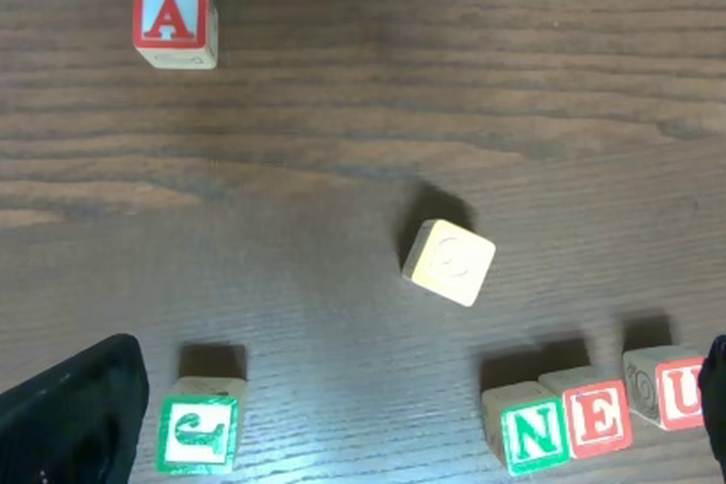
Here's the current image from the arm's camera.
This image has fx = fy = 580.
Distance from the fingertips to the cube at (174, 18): 0.207 metres.
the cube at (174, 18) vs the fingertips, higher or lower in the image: Higher.
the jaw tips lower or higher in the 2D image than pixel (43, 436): Higher.
